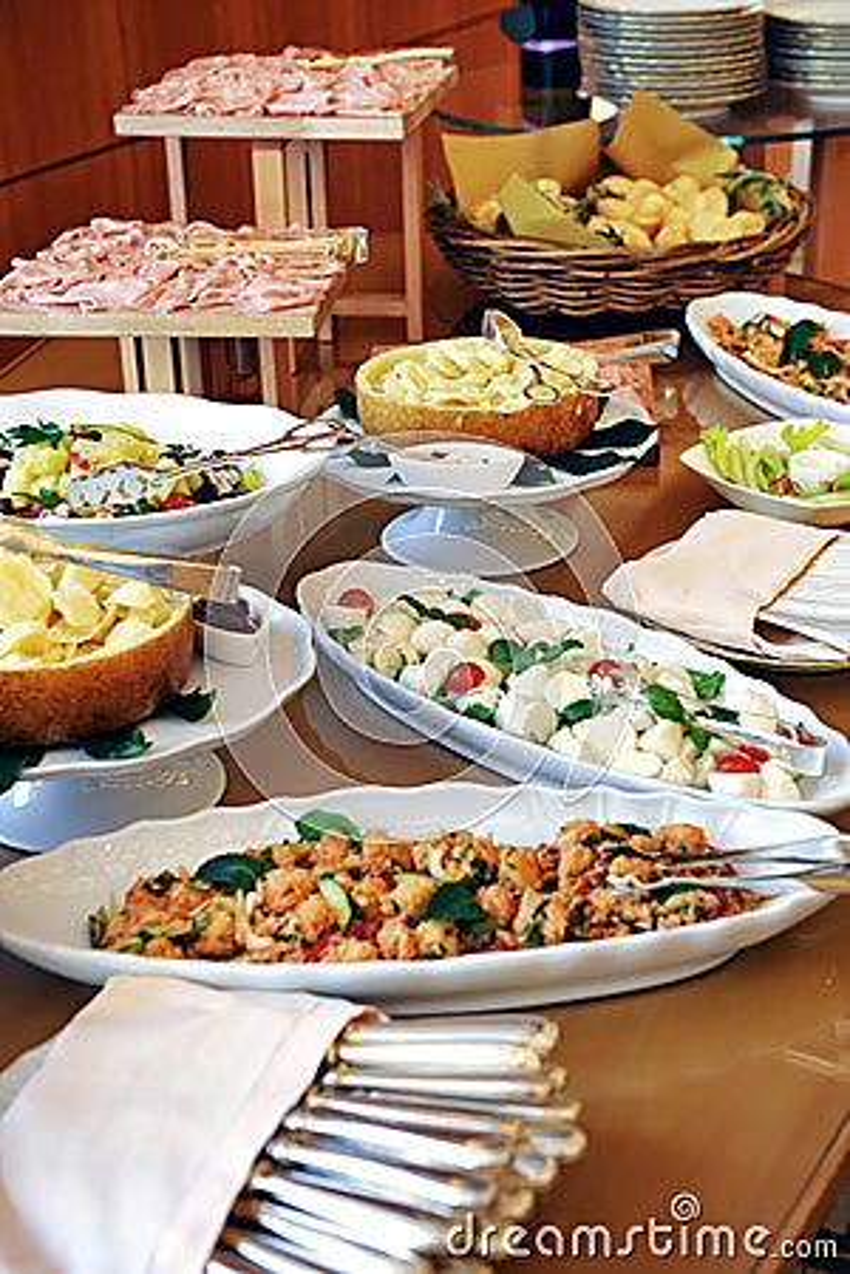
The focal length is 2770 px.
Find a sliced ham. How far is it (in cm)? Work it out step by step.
Pixel: (293, 86)
Opposite edges: (131, 94), (449, 77)
Apparent size = √((449 - 131)² + (94 - 77)²) = 318 px
Real size ≈ 37.6 cm
Distance from the camera = focal length · real size / apparent size = 2770 · 37.6 / 318 = 327.5 cm
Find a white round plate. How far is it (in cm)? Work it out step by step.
Pixel: (517, 491)
Opposite edges: (327, 477), (655, 443)
Apparent size = √((655 - 327)² + (477 - 443)²) = 330 px
Real size ≈ 30.0 cm
Distance from the camera = focal length · real size / apparent size = 2770 · 30.0 / 330 = 251.8 cm
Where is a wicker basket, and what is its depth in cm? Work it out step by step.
Pixel: (613, 267)
Opposite edges: (457, 270), (789, 259)
Apparent size = √((789 - 457)² + (270 - 259)²) = 332 px
Real size ≈ 38.7 cm
Distance from the camera = focal length · real size / apparent size = 2770 · 38.7 / 332 = 322.9 cm
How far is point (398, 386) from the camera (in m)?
2.70
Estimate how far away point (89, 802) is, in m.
2.25
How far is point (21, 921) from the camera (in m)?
2.08
